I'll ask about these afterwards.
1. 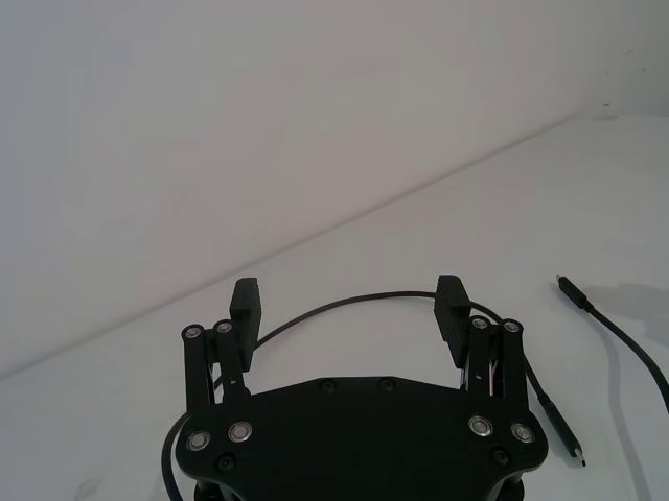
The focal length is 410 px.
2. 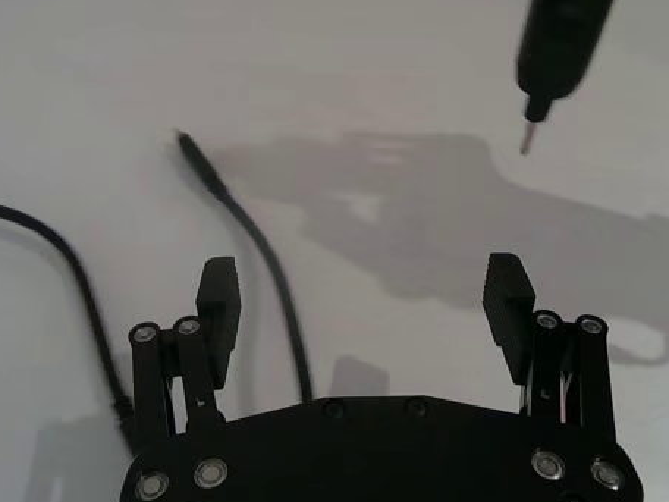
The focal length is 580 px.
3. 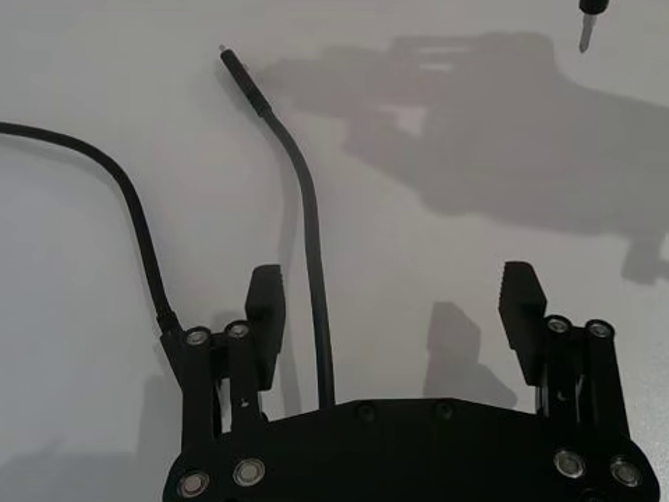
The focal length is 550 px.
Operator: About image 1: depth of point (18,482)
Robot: 11.2 inches
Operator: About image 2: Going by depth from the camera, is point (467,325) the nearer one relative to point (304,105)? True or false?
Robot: True
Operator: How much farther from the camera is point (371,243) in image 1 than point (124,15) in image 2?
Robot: 5.9 inches
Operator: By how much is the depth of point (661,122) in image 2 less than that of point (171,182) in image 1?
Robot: 3.4 inches
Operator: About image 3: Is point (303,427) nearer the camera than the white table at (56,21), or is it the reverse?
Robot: Point (303,427)
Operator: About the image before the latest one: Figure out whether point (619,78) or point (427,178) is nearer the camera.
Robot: Point (427,178)
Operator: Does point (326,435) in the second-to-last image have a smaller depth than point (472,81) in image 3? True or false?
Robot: True
